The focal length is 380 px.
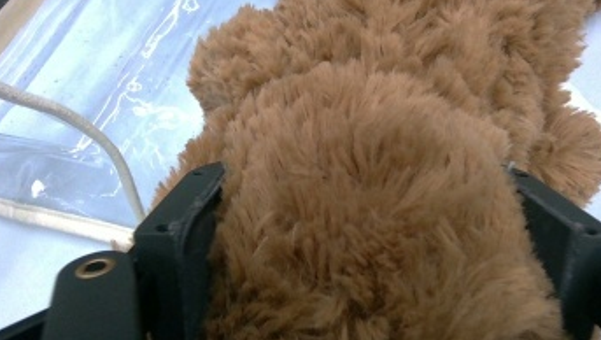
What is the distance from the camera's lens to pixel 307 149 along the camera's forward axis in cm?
8.3

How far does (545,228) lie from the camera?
75 millimetres

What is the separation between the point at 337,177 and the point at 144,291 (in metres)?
0.042

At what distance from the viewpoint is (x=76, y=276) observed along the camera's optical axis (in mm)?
65

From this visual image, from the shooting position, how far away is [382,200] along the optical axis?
75 millimetres

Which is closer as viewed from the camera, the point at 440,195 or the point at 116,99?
the point at 440,195

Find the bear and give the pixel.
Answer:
(370, 83)

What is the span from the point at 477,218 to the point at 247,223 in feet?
0.151

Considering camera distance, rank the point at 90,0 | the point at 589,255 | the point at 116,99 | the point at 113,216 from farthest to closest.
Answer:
the point at 90,0 > the point at 116,99 > the point at 113,216 > the point at 589,255

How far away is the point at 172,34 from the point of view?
29.5 centimetres

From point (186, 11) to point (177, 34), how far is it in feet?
0.079

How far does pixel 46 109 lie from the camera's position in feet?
0.951

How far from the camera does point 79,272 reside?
0.219 ft

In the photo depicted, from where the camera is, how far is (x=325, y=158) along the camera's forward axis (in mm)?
81

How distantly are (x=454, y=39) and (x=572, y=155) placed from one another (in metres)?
0.069

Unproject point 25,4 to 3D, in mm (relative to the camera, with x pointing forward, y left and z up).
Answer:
(362, 255, 154)

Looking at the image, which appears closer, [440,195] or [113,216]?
[440,195]

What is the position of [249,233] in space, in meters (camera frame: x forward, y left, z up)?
(0.078, 0.010, -0.013)
